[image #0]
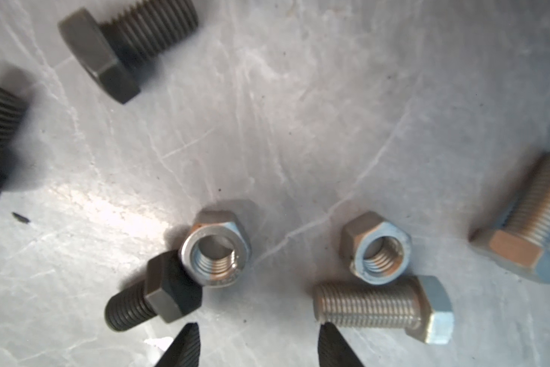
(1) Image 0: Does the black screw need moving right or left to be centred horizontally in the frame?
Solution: right
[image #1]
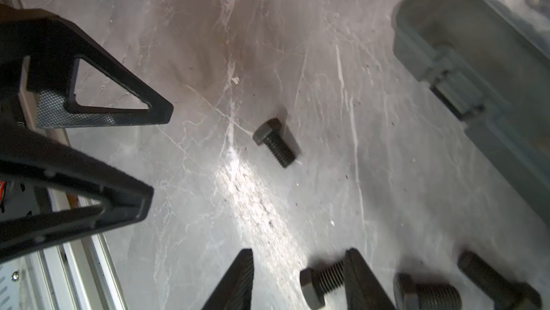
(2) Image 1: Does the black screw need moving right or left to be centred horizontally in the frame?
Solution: left
